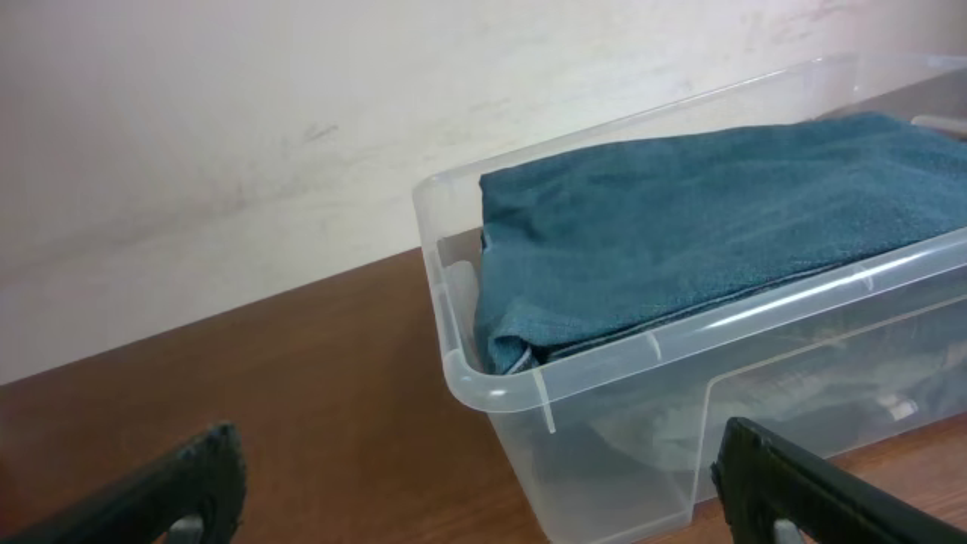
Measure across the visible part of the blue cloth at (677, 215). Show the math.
True span ≈ 29.0 cm
Opposite edges: (481, 279), (933, 133)
Span in pixels = sqrt((933 - 481)^2 + (279 - 133)^2) = 475 px
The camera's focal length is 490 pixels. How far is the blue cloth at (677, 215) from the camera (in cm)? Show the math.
Distance from the camera = focal length * true span / span in pixels = 490 * 29.0 / 475 = 29.9 cm
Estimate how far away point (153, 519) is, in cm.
7.0
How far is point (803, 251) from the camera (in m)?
0.212
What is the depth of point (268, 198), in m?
0.558
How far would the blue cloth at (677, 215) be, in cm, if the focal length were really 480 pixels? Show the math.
Distance from the camera = focal length * true span / span in pixels = 480 * 29.0 / 475 = 29.3 cm
